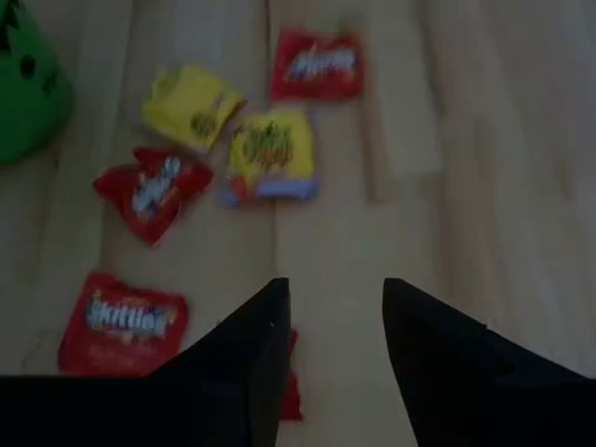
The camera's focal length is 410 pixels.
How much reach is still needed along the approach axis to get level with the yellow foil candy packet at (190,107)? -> Along where the gripper points, the separation between its tips and the yellow foil candy packet at (190,107) is 25.3 cm.
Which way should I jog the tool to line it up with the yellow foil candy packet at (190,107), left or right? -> Relative to my fingers, the yellow foil candy packet at (190,107) is on my left.
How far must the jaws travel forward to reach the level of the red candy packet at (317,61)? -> Ignoring sideways offset, the red candy packet at (317,61) is ahead of the fingertips along the approach axis by 28.3 cm.
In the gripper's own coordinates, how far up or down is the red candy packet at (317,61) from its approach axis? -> For the arm to point straight at the red candy packet at (317,61), its up/down shift in the end effector's frame is 6.6 cm up.
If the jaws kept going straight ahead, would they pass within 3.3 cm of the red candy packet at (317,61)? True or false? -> False
